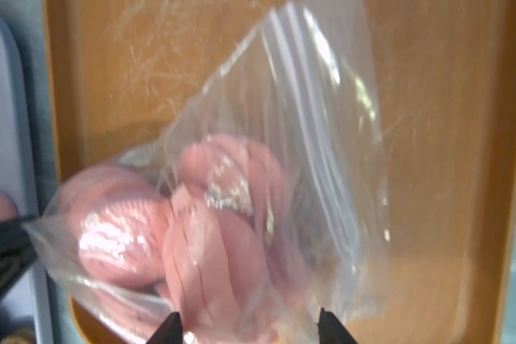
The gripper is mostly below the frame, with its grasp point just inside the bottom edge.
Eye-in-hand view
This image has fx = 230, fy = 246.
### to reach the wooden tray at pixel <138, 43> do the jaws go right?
no

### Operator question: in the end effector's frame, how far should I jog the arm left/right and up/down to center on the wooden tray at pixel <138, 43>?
left 2.4 inches; up 3.9 inches

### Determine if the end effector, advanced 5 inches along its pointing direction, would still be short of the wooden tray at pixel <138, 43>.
no

